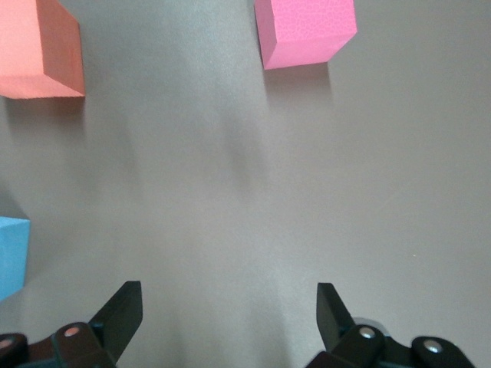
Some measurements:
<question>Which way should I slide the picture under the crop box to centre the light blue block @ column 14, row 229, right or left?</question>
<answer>right</answer>
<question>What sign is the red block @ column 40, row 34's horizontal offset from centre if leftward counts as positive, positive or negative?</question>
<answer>positive</answer>
